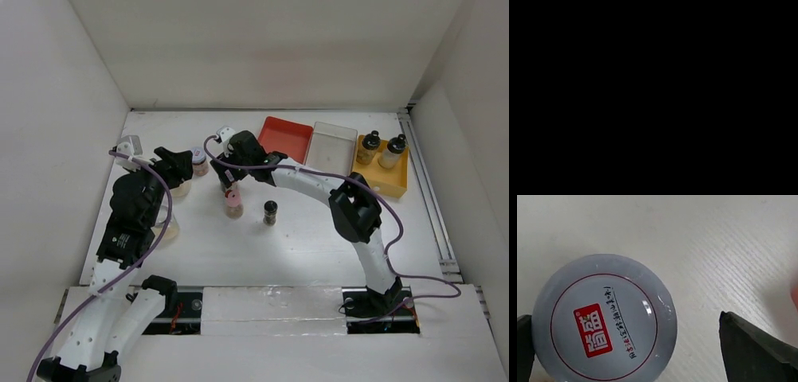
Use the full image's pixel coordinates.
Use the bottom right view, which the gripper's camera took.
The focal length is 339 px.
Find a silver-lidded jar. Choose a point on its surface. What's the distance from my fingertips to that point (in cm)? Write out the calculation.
Where the fingertips would meet: pixel (628, 320), depth ≈ 14.9 cm
Silver-lidded jar: pixel (604, 325), depth ≈ 13.8 cm
Ahead = object depth - fingertip depth = 13.8 - 14.9 = -1.1 cm
Right of the fingertips ≈ -0.9 cm
Down from the fingertips ≈ 0.1 cm
Distance = sqrt(ahead^2 + right^2 + down^2) = sqrt((-1.1)^2 + (-0.9)^2 + 0.1^2) = 1.4 cm
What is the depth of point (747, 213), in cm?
23.4
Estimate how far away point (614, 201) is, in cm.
23.5
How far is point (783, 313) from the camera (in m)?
0.233
